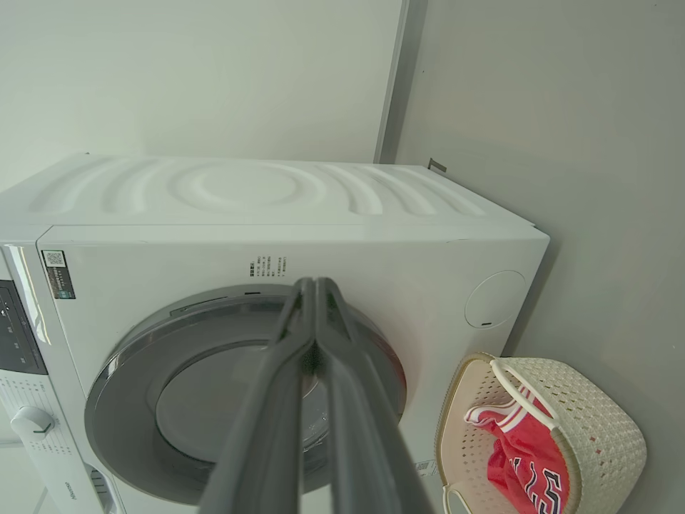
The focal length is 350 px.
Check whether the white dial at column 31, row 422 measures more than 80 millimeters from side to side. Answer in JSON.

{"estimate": false}

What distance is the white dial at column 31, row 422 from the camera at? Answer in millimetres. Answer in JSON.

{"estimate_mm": 492}

